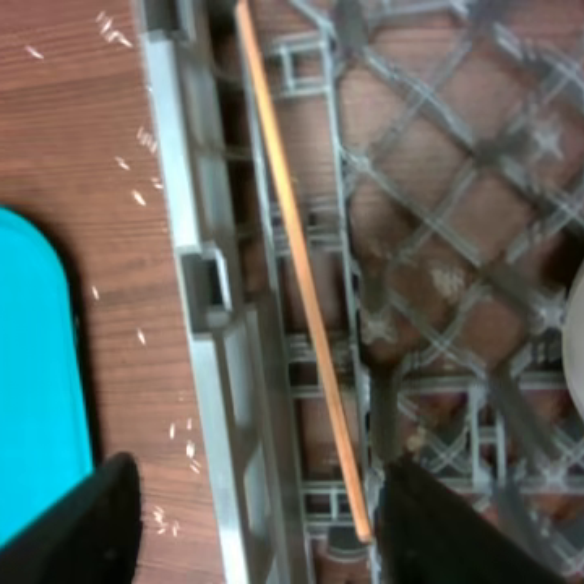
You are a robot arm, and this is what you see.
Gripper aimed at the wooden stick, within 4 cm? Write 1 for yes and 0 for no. 0
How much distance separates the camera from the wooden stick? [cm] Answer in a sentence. It's about 22.7 cm away.
